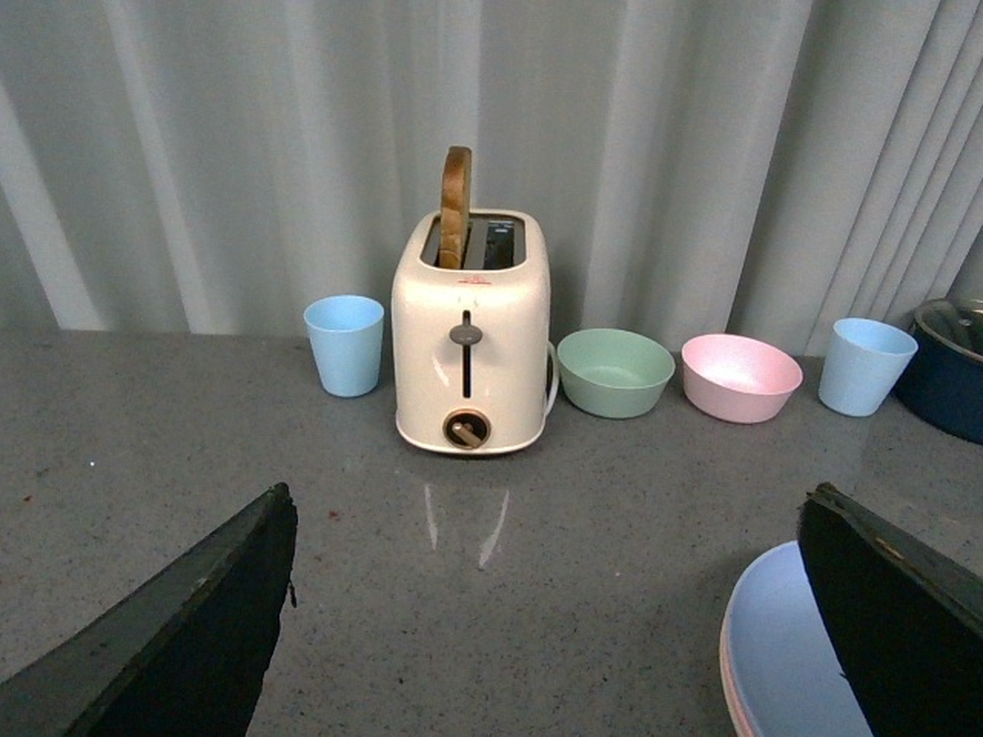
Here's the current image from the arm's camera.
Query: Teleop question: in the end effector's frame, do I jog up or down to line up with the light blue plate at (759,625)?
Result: Down.
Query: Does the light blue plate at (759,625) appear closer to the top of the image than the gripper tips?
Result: No.
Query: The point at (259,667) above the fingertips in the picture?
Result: No.
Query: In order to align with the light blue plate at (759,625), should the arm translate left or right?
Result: Right.
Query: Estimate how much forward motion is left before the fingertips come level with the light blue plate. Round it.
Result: 18 centimeters.
